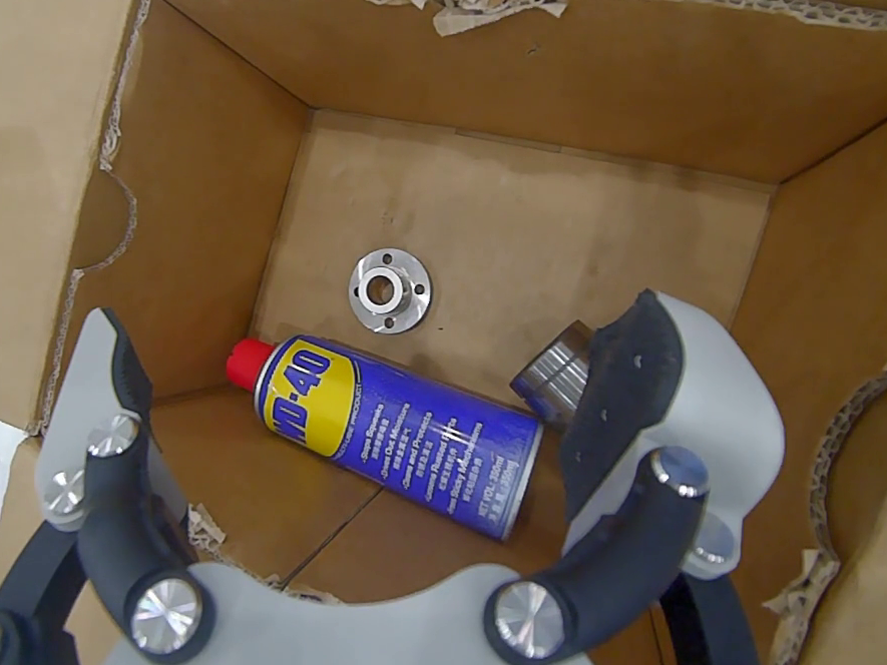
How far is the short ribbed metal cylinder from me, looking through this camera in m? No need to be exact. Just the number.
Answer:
0.24
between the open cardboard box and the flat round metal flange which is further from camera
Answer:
flat round metal flange
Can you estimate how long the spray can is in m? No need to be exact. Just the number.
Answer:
0.16
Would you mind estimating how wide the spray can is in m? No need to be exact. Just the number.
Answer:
0.06
